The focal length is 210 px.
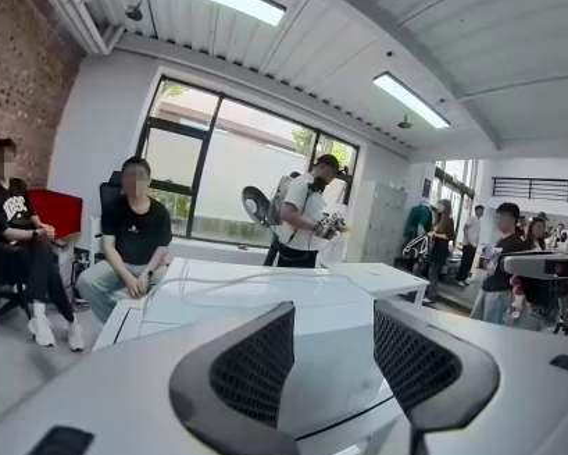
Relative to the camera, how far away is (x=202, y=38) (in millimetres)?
2050

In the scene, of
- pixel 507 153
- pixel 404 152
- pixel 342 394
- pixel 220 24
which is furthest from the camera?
pixel 404 152

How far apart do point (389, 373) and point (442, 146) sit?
4.542m

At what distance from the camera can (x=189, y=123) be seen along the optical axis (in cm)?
293.4

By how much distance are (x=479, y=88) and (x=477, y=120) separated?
52.7 cm

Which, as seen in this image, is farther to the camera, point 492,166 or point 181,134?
point 492,166

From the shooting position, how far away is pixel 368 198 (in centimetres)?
340.3

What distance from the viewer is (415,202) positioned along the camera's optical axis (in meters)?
4.294

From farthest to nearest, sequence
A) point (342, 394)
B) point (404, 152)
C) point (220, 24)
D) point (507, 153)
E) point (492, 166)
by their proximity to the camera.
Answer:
point (492, 166) → point (404, 152) → point (507, 153) → point (220, 24) → point (342, 394)

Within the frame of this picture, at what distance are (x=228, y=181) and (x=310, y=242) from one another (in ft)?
6.953

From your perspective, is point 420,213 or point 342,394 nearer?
point 342,394

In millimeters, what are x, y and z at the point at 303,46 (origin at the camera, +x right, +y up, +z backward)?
(111, 1992, -1843)

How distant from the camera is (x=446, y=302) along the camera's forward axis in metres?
2.700

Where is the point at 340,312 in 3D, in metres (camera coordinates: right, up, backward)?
(0.109, -0.176, -0.409)

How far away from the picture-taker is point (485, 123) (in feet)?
6.012

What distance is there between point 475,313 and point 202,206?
3.676m

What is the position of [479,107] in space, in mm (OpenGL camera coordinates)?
(2437, 1508, -1653)

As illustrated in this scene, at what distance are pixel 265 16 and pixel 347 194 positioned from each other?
334.4 centimetres

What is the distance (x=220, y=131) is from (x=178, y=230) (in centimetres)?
162.4

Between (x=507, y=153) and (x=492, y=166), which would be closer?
(x=507, y=153)

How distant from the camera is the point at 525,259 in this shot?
0.172 m

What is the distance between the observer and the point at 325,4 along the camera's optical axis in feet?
3.925

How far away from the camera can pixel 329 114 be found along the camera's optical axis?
313.2 cm
